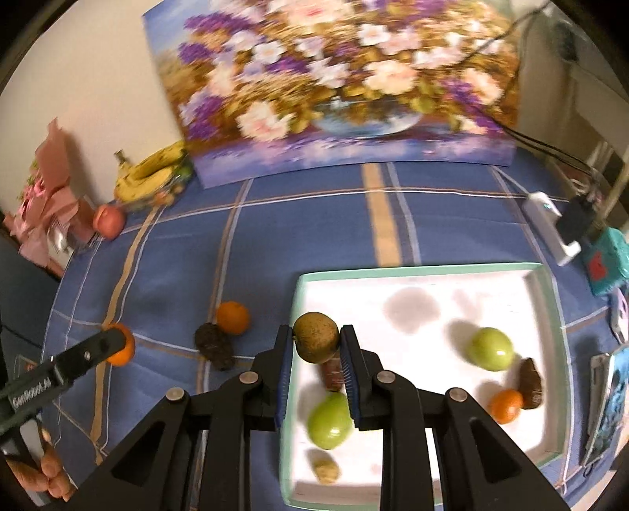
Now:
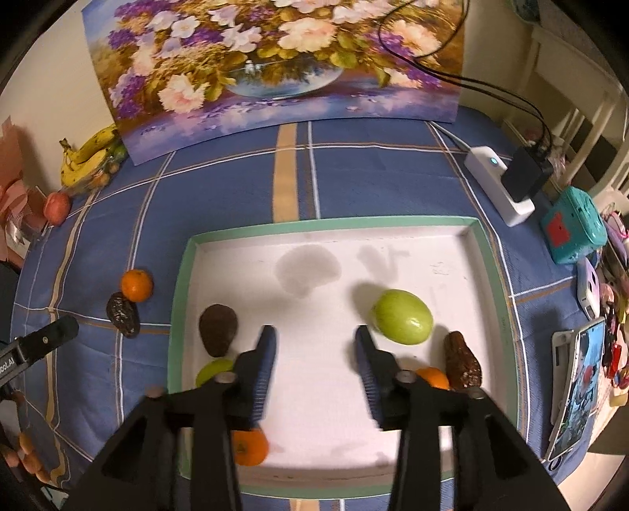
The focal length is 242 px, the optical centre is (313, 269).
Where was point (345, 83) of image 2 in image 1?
[422, 127]
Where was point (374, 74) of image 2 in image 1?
[447, 120]
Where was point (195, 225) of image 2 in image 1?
[294, 261]
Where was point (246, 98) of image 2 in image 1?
[331, 134]
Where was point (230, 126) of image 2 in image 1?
[313, 160]
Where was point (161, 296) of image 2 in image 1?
[260, 330]
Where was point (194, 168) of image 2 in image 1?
[281, 200]
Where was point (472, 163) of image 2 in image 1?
[531, 209]
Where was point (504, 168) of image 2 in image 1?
[558, 214]
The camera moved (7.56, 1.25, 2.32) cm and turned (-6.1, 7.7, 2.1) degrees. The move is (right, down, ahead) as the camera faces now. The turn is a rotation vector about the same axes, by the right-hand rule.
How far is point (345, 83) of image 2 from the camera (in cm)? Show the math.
Same point in image 1: (422, 127)
Lens distortion: too large to triangulate
Depth ≈ 26.7 cm
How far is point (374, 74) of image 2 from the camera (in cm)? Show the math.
Same point in image 1: (447, 120)
Lens distortion: too large to triangulate
Depth ≈ 25.3 cm
